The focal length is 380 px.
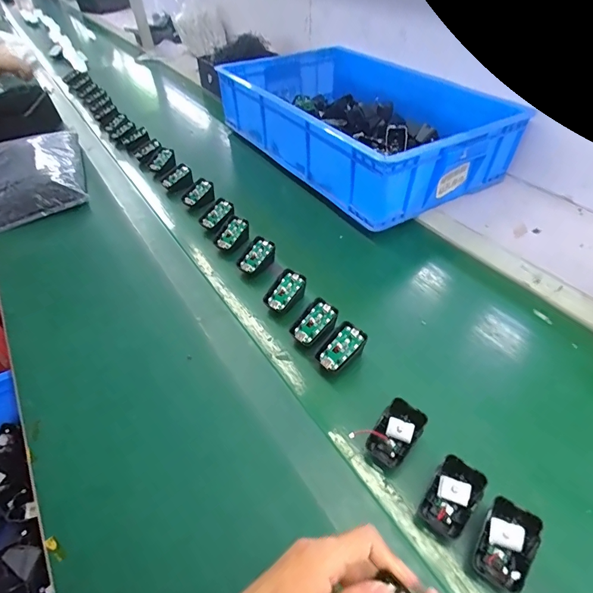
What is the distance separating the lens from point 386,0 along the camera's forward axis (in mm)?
1069

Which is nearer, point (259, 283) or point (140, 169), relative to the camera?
point (259, 283)

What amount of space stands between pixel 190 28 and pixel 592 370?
5.747ft

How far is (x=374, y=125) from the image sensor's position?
933 mm

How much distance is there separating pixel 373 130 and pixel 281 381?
69.7cm

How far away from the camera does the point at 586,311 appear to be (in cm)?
56.7

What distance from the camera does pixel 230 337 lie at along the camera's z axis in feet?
1.832

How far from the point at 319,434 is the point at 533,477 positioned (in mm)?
340

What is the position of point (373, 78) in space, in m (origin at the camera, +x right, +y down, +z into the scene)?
(0.209, -0.596, 1.051)

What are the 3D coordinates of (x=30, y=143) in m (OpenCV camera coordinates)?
(-0.640, -0.368, 0.922)

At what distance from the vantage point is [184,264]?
2.179ft

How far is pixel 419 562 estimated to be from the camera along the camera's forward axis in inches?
14.17

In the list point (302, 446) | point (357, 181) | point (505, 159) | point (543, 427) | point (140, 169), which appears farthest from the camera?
point (140, 169)

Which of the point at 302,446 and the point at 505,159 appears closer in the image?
the point at 302,446

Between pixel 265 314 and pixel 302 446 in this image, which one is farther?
pixel 265 314

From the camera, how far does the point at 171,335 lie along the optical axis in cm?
53.8

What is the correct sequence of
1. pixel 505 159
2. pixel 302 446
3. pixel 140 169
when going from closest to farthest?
pixel 302 446, pixel 505 159, pixel 140 169

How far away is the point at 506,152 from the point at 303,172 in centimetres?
41.8

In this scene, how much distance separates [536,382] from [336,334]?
0.314 m

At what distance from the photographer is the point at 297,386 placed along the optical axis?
50.5 centimetres

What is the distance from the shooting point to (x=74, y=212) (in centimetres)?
83.4

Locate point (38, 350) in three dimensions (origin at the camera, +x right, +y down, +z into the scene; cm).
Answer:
(-35.4, 7.4, 52.6)

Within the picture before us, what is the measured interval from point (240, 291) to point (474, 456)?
1.475 feet
